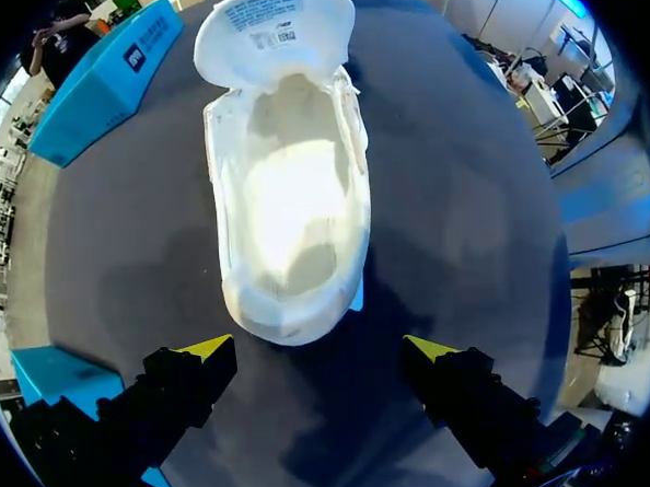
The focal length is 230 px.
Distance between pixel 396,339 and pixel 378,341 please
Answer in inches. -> 0.7 inches
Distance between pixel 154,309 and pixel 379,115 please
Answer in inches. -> 12.8 inches
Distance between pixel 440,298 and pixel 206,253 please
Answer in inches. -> 8.8 inches
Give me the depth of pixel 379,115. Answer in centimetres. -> 22.5 centimetres
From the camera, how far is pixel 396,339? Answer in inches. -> 7.3 inches
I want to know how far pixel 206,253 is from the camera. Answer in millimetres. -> 202 millimetres
